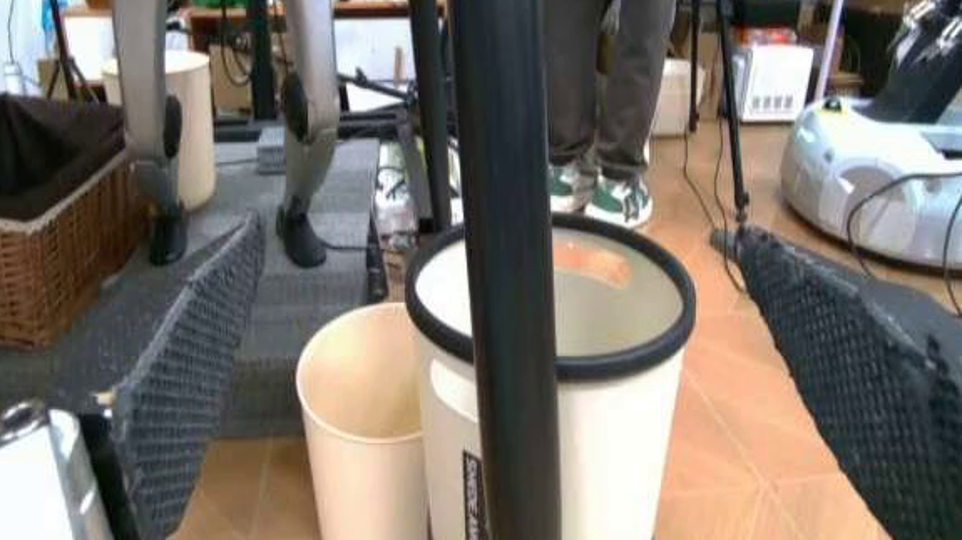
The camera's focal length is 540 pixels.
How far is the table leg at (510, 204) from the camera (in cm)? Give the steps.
Real size: about 4.4 cm
Endpoints: (463, 207), (549, 202)
Size in pixels = sqrt((549 - 463)^2 + (207 - 202)^2) = 86 px
Distance from the camera = focal length * real size / size in pixels = 540 * 4.4 / 86 = 27.6 cm
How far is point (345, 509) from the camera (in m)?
0.599
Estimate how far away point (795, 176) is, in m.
1.519
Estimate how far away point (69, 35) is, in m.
2.104
